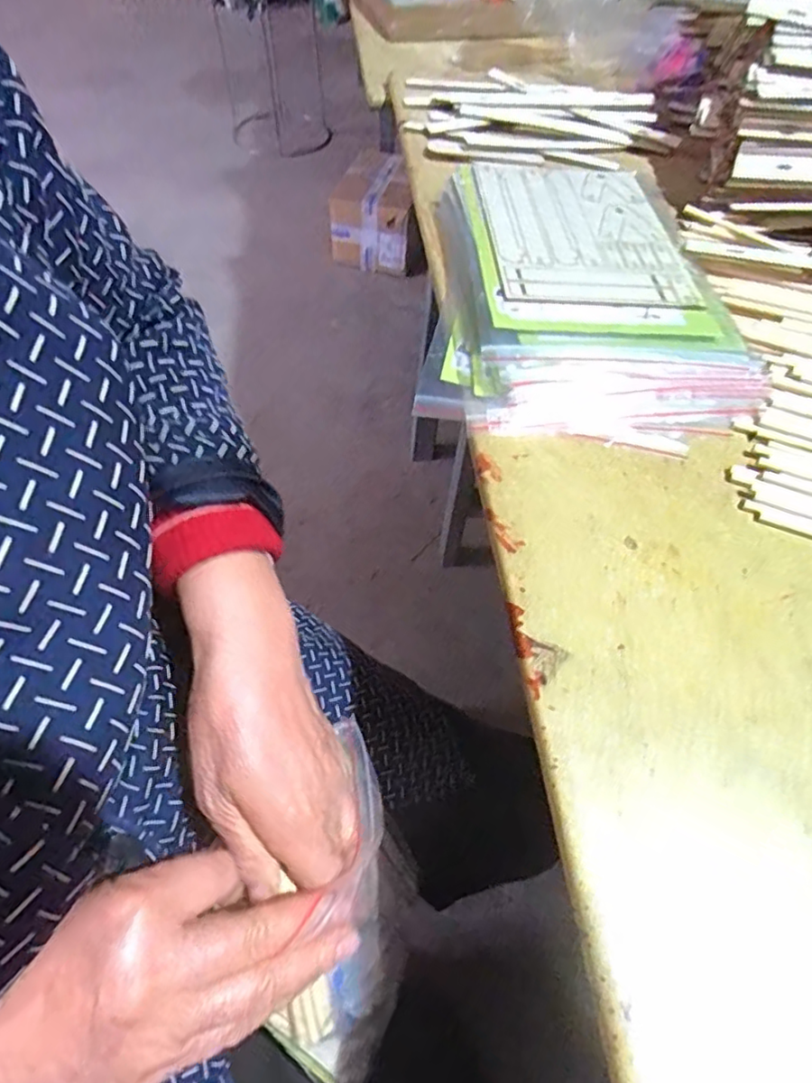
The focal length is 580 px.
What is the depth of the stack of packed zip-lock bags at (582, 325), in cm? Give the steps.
Endpoints: (458, 365), (762, 365)
Physical size ≈ 20.6 cm
Apparent size = 762 - 458 = 304 px
Depth = focal length * physical size / apparent size = 580 * 20.6 / 304 = 39.3 cm
